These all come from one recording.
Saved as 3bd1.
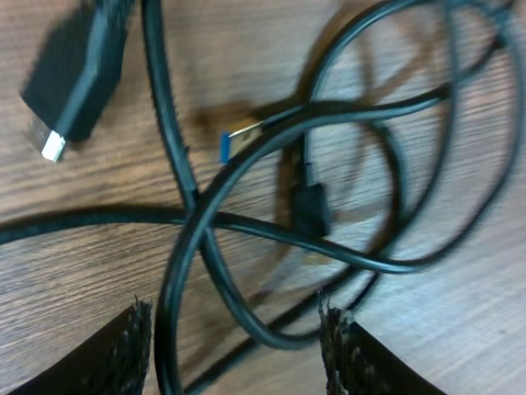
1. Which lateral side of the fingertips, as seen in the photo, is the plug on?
left
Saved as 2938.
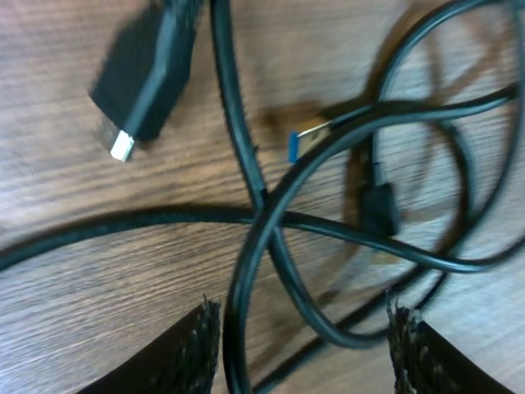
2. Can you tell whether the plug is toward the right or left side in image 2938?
left
